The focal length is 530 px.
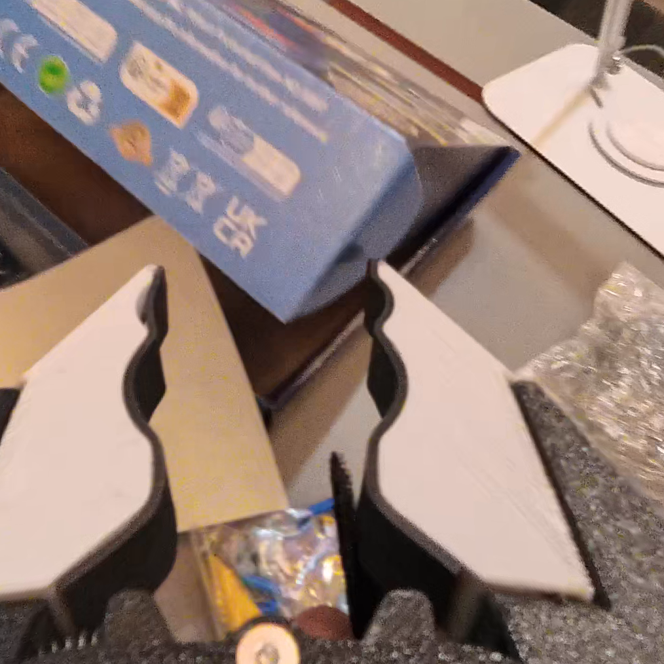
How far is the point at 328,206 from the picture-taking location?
0.131 metres

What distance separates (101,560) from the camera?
0.062 meters

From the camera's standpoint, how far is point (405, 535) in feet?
0.229

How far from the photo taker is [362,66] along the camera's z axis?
22.1 cm

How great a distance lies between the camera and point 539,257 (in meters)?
0.364

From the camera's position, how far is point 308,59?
0.149 metres

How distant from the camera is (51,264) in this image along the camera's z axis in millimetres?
281

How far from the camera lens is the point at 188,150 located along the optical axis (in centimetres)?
13.9

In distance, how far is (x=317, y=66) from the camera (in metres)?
0.149
